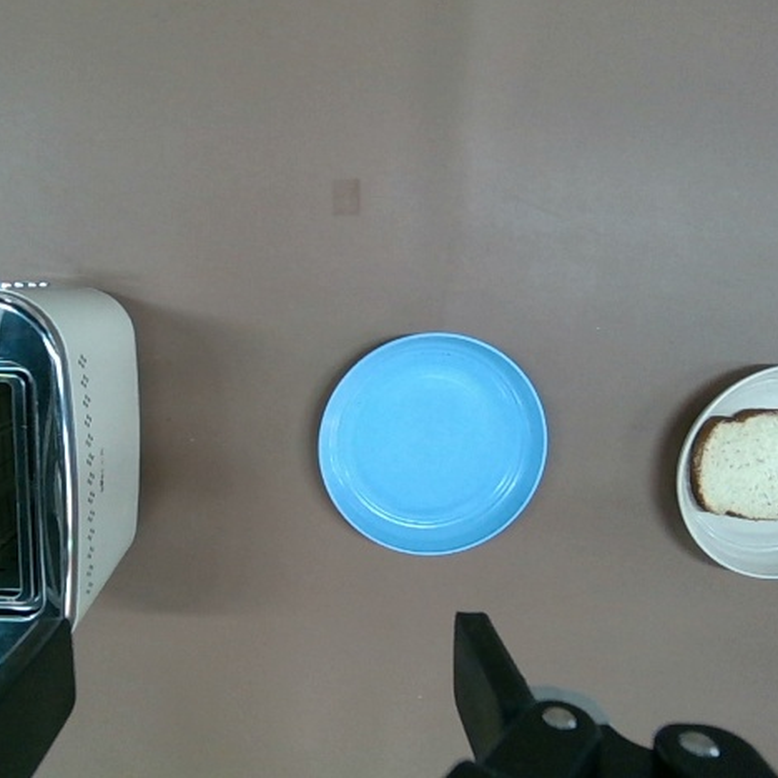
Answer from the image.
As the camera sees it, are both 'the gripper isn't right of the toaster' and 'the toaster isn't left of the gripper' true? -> No
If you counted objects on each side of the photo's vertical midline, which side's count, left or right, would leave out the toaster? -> Right
